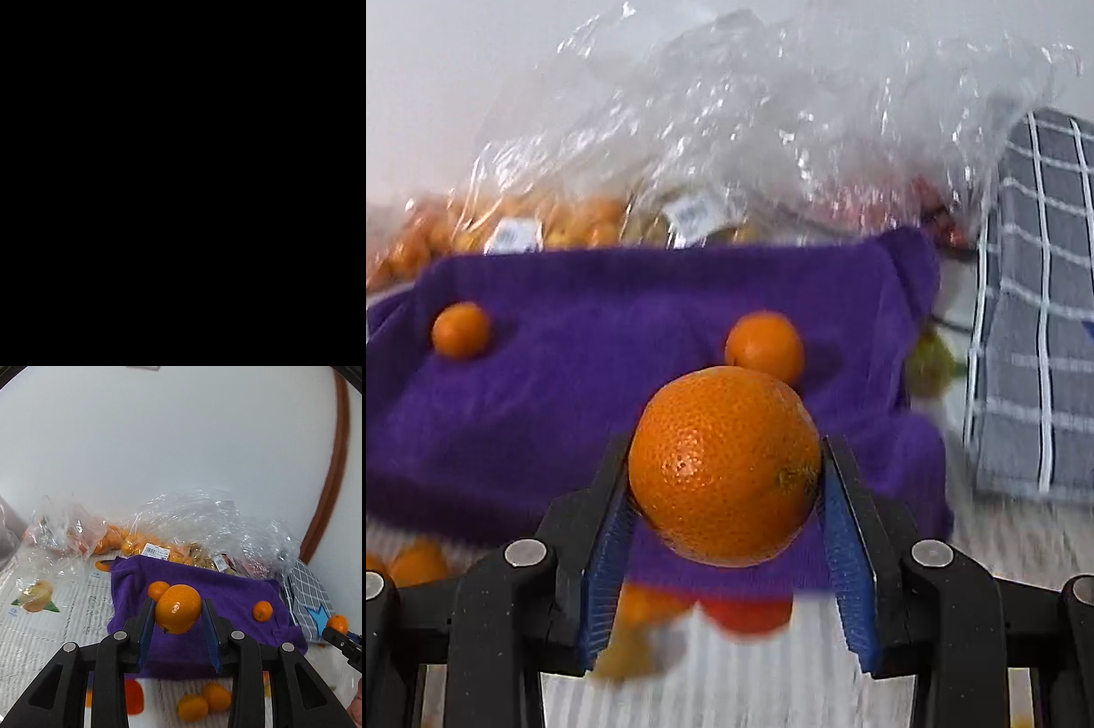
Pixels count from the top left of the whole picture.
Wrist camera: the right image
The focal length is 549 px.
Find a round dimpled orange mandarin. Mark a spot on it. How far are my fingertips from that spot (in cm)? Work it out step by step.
Where the fingertips would meet: pixel (733, 460), depth ≈ 12.9 cm
Round dimpled orange mandarin: pixel (726, 468), depth ≈ 9.4 cm
Ahead = object depth - fingertip depth = 9.4 - 12.9 = -3.5 cm
Right of the fingertips ≈ -0.1 cm
Down from the fingertips ≈ -0.9 cm
Distance = √(ahead² + right² + down²) = √((-3.5)² + (-0.1)² + (-0.9)²) = 3.6 cm
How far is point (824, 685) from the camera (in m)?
0.164
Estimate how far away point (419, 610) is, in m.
0.063
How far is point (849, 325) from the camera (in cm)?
31.8
